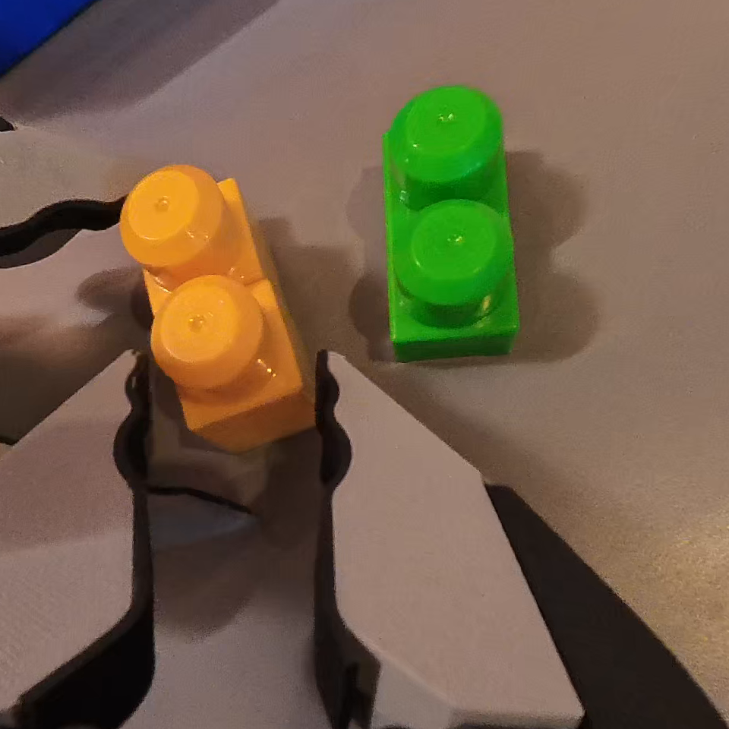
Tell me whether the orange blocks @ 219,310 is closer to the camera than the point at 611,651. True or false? False
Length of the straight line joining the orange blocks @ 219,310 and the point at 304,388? I'd say 0.027 meters.
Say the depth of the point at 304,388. The depth is 0.143 meters.
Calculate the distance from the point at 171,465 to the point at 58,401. Best guess: 0.050 meters.
